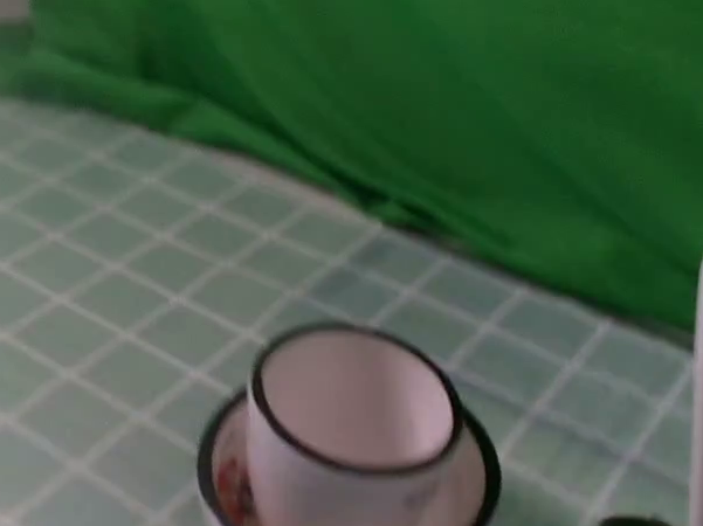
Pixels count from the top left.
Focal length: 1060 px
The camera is 33.9 centimeters above the work surface.
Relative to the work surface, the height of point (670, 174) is 7.8 centimeters.
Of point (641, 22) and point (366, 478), point (641, 22) is higher.
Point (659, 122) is 10.1 centimeters above the work surface.
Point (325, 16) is 9.8 centimeters above the work surface.
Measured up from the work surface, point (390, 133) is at 4.3 centimeters.
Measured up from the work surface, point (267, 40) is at 7.3 centimeters.
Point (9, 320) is 0.0 centimeters above the work surface.
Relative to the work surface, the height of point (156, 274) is 0.0 centimeters.
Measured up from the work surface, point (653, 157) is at 8.4 centimeters.
